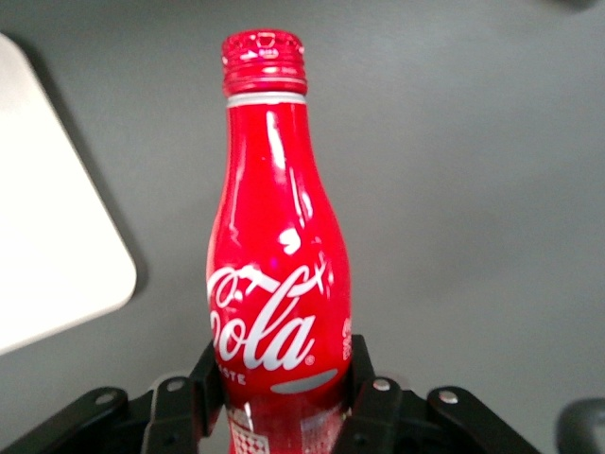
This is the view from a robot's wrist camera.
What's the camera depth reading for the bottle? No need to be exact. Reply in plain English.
From the viewpoint of this photo, the bottle is 11 cm away.
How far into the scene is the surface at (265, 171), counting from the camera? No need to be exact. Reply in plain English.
The surface at (265, 171) appears at a camera distance of 11 cm.
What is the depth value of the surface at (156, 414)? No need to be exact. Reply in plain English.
Measured from the camera, the surface at (156, 414) is 9 cm away.
